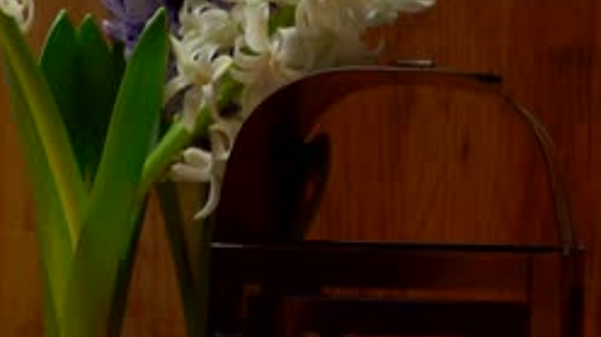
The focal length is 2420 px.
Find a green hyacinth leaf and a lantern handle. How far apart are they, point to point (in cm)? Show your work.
Green hyacinth leaf: pixel (115, 216), depth ~ 116.3 cm
Lantern handle: pixel (292, 146), depth ~ 117.4 cm
Difference in the image plane ~ 9.3 cm
Depth difference = 117.4 - 116.3 = 1.1 cm
Total distance = sqrt(difference in the image plane**2 + depth difference**2) = sqrt(9.3**2 + 1.1**2) = 9.4 cm
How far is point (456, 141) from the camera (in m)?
1.339
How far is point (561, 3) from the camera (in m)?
1.315
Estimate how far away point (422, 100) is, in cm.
134.4
